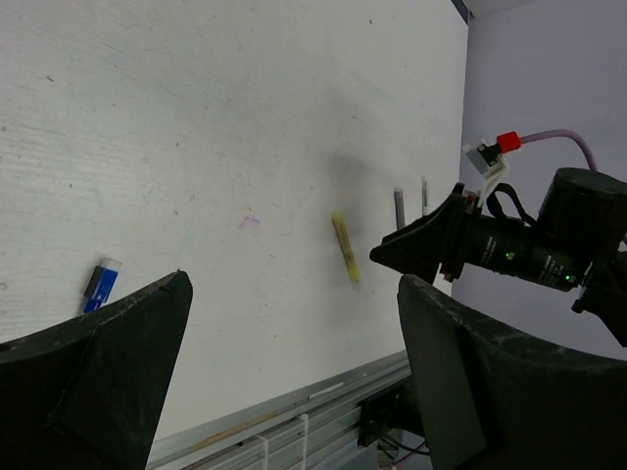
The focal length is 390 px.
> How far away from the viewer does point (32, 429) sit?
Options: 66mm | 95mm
66mm
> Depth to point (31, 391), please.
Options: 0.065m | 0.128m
0.065m
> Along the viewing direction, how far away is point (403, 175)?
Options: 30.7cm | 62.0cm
62.0cm
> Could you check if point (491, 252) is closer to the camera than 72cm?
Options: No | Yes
Yes
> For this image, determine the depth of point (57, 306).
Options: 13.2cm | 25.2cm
25.2cm
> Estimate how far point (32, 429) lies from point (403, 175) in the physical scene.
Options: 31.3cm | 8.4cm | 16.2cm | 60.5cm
60.5cm
